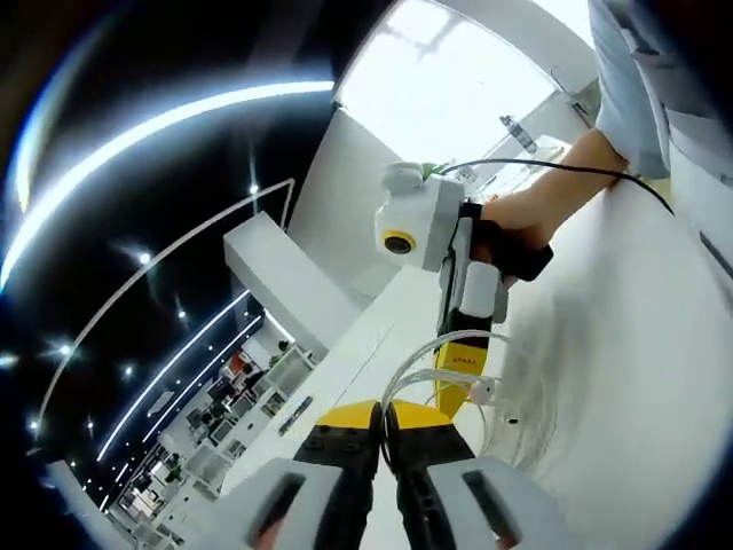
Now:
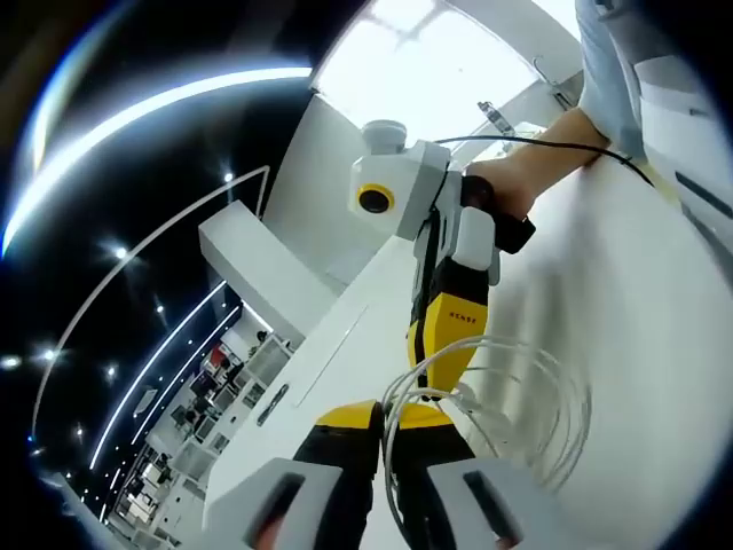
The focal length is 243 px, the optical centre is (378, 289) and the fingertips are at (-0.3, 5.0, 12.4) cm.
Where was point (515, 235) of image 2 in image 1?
[532, 265]
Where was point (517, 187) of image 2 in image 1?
[534, 222]
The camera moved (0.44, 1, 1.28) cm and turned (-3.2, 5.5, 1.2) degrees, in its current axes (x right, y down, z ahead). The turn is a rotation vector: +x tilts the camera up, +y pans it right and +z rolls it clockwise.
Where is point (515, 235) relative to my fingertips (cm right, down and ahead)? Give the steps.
Same point in image 1: (532, 265)
Lens distortion: too large to triangulate
Depth ≈ 16.7 cm
Right of the camera ≈ 10.9 cm
Down from the camera ≈ -4.3 cm
From the fingertips = (right, down, depth) - fingertips = (10.9, -4.3, 16.7) - (-0.3, 5.0, 12.4) = (11.2, -9.3, 4.3) cm
Would closing now pinch that exact spot? no
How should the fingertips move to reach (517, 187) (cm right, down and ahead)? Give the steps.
Same point in image 1: (534, 222)
Lens distortion: too large to triangulate
Depth ≈ 15.4 cm
Right of the camera ≈ 10.7 cm
Down from the camera ≈ -7.9 cm
From the fingertips = (right, down, depth) - fingertips = (10.7, -7.9, 15.4) - (-0.3, 5.0, 12.4) = (11.0, -12.9, 3.0) cm
Would closing now pinch that exact spot? no
